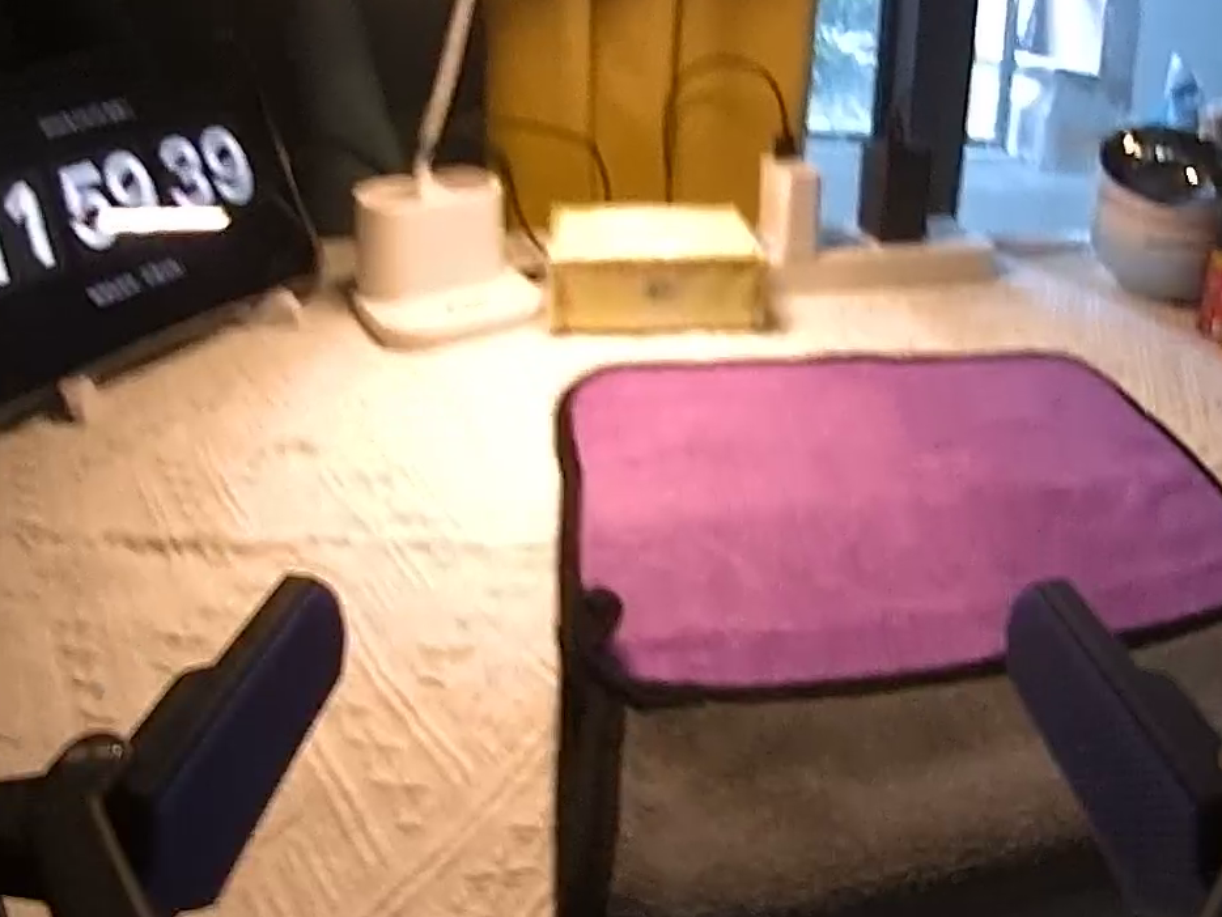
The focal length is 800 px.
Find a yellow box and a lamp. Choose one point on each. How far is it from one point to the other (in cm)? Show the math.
Yellow box: at (626, 268), depth ≈ 43.1 cm
Lamp: at (429, 233), depth ≈ 44.6 cm
Offset across the image ≈ 11.7 cm
Depth offset = 44.6 − 43.1 = 1.5 cm
Distance = √(offset across the image² + depth offset²) = √(11.7² + 1.5²) = 11.8 cm
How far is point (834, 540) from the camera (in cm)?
28.7
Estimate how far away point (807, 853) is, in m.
0.159
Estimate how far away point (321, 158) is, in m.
0.498
